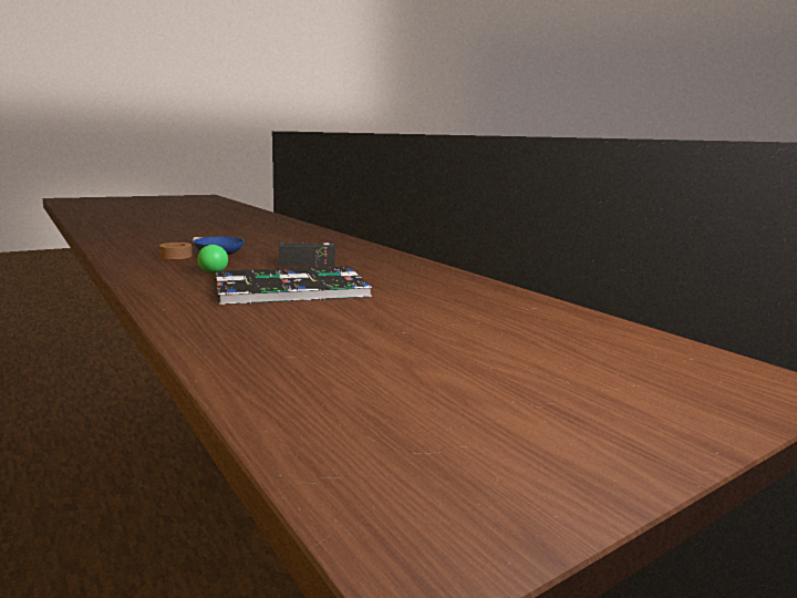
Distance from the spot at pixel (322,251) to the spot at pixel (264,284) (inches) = 7.3
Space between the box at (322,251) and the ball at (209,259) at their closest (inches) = 3.3
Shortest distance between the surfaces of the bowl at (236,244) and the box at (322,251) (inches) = 3.5
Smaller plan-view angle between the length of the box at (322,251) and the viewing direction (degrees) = 80
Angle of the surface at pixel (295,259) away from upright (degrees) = 0
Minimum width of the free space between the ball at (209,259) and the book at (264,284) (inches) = 0.7
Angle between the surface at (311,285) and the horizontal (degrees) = 1
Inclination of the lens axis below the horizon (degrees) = 15
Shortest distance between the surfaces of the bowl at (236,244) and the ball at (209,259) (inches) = 3.7
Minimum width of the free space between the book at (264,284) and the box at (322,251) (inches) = 2.2
